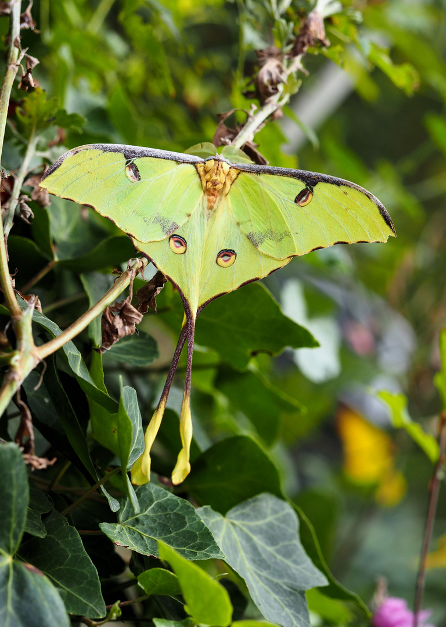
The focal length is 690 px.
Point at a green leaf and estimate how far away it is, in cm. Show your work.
Location: (130, 438)
Opposite edges: (121, 377), (136, 512)
Size in pixels = √((136 - 121)² + (512 - 377)²) = 136 px
True size ≈ 4.0 cm
Distance = focal length × true size / size in pixels = 690 × 4.0 / 136 = 20.3 cm
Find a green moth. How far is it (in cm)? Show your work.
Location: (213, 226)
Opposite edges: (40, 183), (394, 229)
Size in pixels = √((394 - 40)² + (229 - 183)²) = 357 px
True size ≈ 11.3 cm
Distance = focal length × true size / size in pixels = 690 × 11.3 / 357 = 21.8 cm
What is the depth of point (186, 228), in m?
0.221
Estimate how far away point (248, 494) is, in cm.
27.7
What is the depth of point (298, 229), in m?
0.224
